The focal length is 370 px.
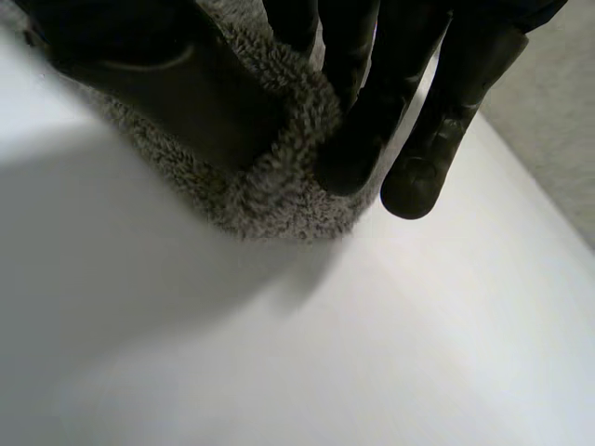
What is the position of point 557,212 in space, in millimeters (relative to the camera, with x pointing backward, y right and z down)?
(-583, 423, -12)

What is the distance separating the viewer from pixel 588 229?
23.06 inches

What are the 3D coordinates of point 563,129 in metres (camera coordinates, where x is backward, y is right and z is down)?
(-0.560, 0.417, -0.140)

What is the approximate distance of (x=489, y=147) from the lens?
1.704 feet

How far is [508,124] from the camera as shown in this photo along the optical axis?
1.960 ft

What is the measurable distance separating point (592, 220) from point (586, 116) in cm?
16.5

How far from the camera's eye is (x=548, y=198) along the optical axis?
1.956 feet

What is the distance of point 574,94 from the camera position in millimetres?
540

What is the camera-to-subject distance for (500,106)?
59.5 cm

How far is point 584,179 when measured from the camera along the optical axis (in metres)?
0.567

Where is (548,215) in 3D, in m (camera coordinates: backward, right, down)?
(-0.519, 0.363, -0.007)

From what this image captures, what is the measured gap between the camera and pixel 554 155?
0.578 metres

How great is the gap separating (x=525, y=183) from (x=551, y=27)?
0.752ft

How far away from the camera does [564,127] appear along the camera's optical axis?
559 millimetres
